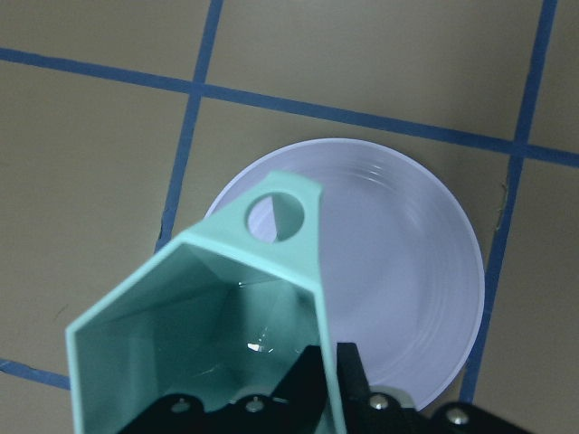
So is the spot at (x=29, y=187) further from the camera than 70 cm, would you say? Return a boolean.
False
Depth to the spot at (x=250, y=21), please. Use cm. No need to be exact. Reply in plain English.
The spot at (x=250, y=21) appears at a camera distance of 32 cm.
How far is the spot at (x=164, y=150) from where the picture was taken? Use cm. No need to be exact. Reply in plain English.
The estimated depth of the spot at (x=164, y=150) from the camera is 32 cm.
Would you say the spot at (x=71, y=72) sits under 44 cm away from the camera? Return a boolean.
True
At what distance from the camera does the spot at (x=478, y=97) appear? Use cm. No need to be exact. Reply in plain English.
Along the camera's viewing axis, the spot at (x=478, y=97) is 30 cm out.
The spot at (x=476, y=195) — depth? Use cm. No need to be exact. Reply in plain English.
Relative to the camera, the spot at (x=476, y=195) sits at a depth of 30 cm.
